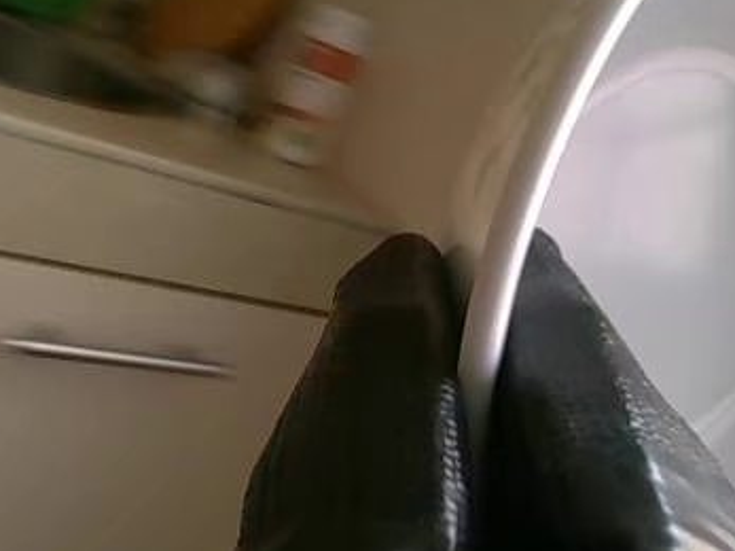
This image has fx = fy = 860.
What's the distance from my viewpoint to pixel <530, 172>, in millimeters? 68 millimeters
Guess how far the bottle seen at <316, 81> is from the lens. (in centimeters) 74 centimeters
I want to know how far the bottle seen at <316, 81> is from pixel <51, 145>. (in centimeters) 29 centimeters
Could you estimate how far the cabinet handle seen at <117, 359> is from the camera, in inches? 23 inches
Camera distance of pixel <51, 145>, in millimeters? 501 millimeters
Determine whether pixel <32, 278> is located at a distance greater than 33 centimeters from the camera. yes
